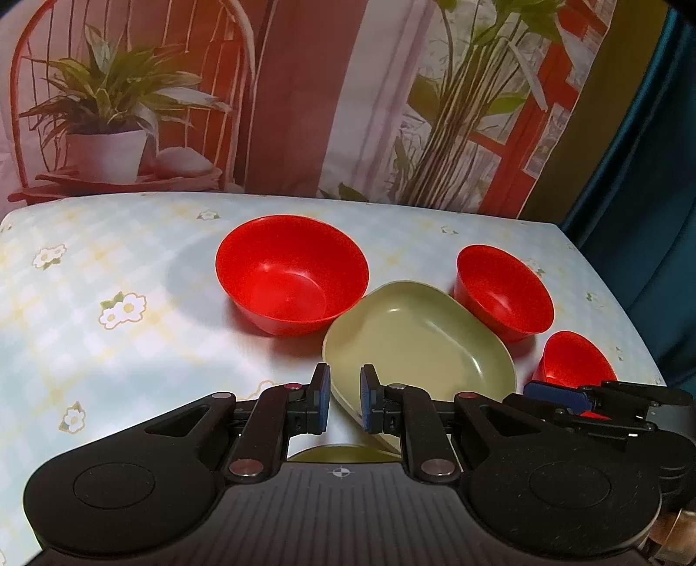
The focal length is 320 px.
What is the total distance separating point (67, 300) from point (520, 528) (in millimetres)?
334

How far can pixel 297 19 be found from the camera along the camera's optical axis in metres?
0.282

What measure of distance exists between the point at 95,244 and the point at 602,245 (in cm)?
85.2

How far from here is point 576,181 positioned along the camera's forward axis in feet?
1.918

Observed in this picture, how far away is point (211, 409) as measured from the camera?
8.2 centimetres

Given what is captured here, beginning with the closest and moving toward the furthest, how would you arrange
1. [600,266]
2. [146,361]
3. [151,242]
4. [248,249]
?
[146,361] → [248,249] → [151,242] → [600,266]

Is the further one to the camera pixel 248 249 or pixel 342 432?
pixel 248 249

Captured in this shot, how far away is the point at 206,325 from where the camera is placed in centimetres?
24.6

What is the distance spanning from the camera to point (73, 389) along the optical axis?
17.3 centimetres

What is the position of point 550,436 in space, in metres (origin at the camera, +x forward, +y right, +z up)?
(0.062, 0.051, -0.035)

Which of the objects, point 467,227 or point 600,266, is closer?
point 467,227

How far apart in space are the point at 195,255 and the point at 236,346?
11.2cm

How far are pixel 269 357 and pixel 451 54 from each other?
0.433 meters

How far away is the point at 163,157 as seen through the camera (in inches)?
15.11

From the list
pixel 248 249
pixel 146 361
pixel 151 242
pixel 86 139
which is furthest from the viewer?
pixel 86 139

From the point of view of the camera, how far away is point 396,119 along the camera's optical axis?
0.409 metres

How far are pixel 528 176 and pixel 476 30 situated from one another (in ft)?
0.948

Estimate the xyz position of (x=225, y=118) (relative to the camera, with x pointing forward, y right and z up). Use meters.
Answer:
(0.369, -0.154, 0.233)

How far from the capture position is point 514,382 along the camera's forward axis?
0.235 metres

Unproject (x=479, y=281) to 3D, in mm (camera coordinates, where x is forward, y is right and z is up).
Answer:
(337, 151, 14)

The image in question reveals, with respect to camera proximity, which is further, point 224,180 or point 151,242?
point 224,180

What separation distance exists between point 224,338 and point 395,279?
179mm

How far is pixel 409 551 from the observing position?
0.124ft
